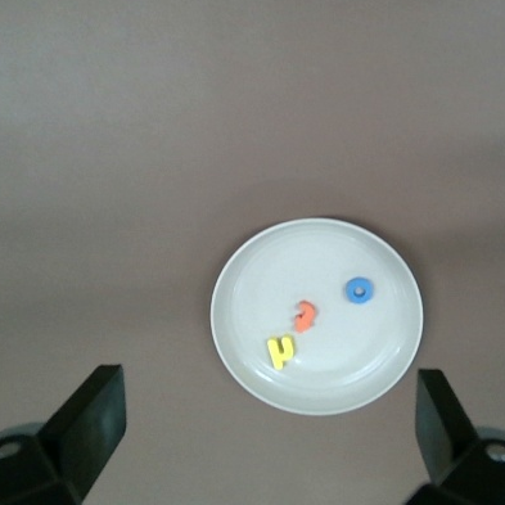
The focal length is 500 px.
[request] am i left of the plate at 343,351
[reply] yes
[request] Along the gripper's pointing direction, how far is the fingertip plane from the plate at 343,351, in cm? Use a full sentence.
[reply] Measured along the approach axis, the fingertips are short of the plate at 343,351 by 31.3 cm.
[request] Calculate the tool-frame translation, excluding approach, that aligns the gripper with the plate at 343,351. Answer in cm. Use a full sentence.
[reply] In gripper coordinates, pointing the fingers straight at the plate at 343,351 calls for a shift of 4.9 cm to the right and 12.8 cm down.
